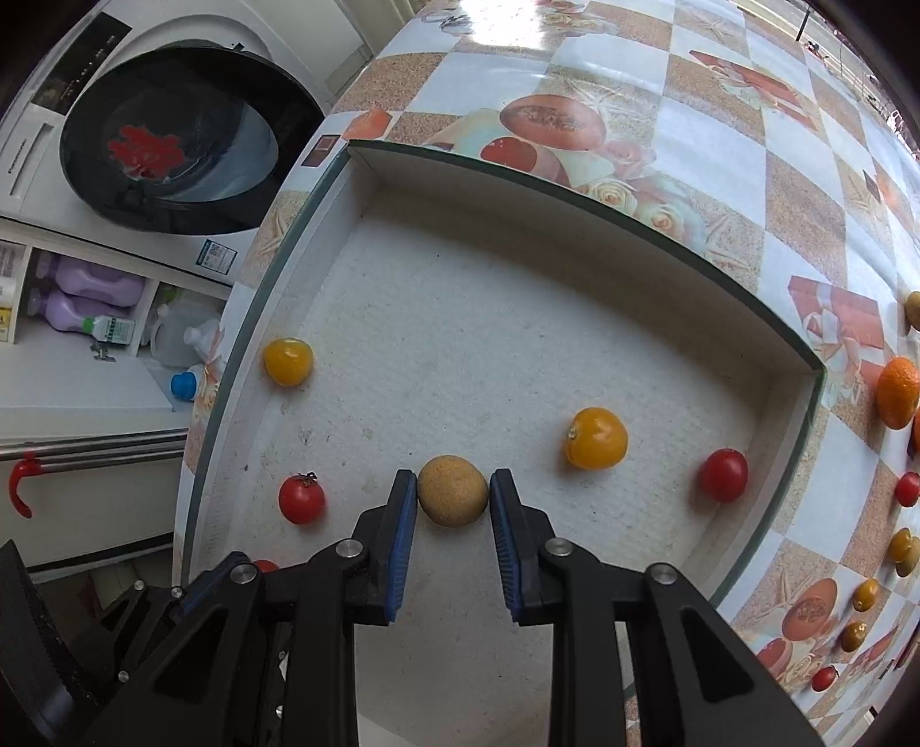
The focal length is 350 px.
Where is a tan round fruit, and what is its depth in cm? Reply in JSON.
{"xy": [453, 490], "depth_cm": 11.1}
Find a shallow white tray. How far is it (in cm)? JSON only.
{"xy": [460, 322], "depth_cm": 13.5}
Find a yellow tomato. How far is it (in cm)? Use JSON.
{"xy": [597, 438], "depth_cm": 10.4}
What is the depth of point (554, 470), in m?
0.124
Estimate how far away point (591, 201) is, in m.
0.094
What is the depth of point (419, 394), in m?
0.138
